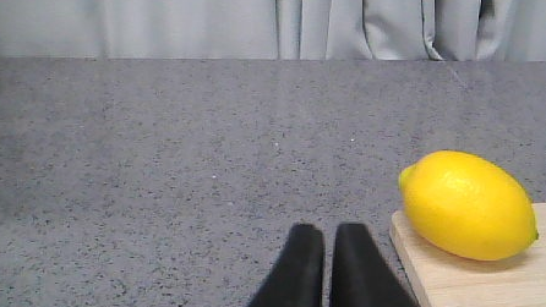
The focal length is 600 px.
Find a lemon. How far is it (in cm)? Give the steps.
Position in the image: (464, 202)
Edges: (407, 217), (527, 193)
Size in pixels = √((527 − 407)² + (217 − 193)²) = 122 px
Real size ≈ 7.7 cm
Depth = focal length × real size / size in pixels = 600 × 7.7 / 122 = 37.9 cm
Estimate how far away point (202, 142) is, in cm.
54.4
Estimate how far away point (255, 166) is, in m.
0.515
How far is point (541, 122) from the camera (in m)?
0.629
